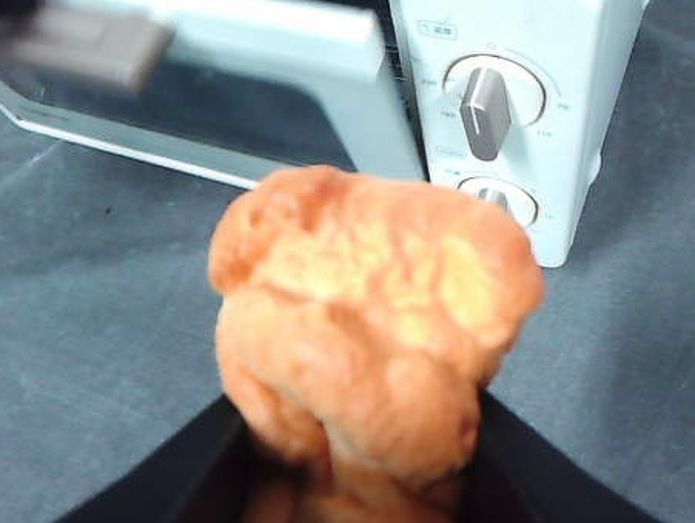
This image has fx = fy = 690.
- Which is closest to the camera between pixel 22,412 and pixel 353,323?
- Pixel 353,323.
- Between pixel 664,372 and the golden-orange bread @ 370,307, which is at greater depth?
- Pixel 664,372.
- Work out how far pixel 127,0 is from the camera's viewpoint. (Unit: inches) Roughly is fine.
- Around 10 inches.
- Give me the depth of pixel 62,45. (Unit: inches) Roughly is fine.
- Around 10 inches.
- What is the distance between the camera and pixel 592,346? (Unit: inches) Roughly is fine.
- Around 14 inches.
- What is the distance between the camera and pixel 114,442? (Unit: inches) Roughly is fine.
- Around 15 inches.
